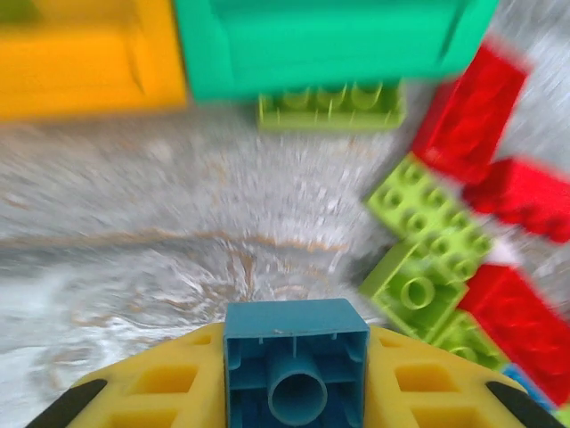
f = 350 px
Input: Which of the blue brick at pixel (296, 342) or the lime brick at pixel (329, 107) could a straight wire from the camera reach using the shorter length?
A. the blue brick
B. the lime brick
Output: A
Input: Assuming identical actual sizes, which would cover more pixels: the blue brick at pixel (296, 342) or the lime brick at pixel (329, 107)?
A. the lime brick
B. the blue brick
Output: B
